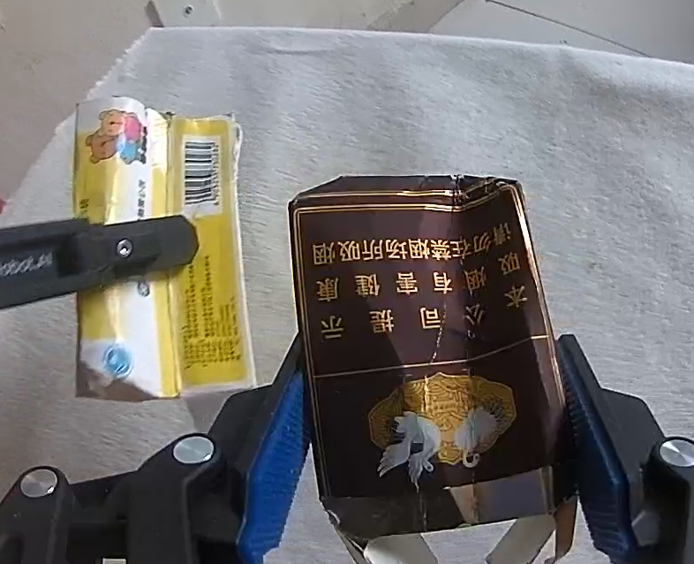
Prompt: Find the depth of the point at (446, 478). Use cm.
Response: Around 9.6 cm.

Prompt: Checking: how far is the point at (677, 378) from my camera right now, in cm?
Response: I'd say 19.3 cm.

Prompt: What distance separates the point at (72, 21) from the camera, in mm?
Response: About 544 mm.

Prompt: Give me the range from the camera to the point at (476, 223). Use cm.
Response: That's 10.9 cm.

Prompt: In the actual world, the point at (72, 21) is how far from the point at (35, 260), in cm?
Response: Best guess: 57.9 cm.

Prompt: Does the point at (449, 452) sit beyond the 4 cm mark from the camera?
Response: Yep

